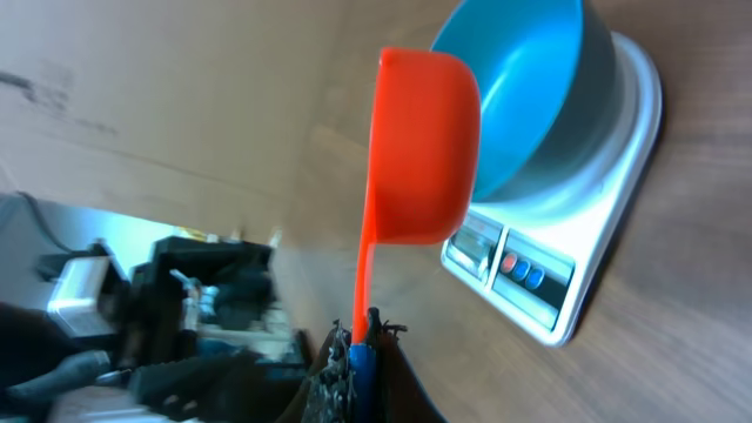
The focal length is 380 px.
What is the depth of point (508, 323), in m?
0.318
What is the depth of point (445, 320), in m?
0.387
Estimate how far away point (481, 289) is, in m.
0.334
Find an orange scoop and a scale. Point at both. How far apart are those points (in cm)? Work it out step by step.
Orange scoop: pixel (427, 101), depth ≈ 10.0 cm
Scale: pixel (525, 247), depth ≈ 29.4 cm
Offset in the image plane ≈ 11.9 cm
Depth offset = 29.4 - 10.0 = 19.4 cm
Straight-line distance = √(offset in the image plane² + depth offset²) = √(11.9² + 19.4²) = 22.8 cm
